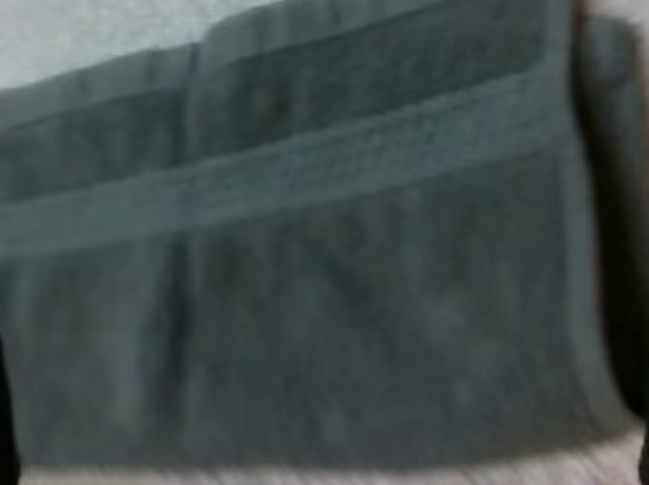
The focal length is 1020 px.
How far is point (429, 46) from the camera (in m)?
0.346
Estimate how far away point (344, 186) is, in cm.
35.9
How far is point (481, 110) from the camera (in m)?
0.332
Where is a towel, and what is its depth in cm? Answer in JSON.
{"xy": [295, 238], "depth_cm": 36.8}
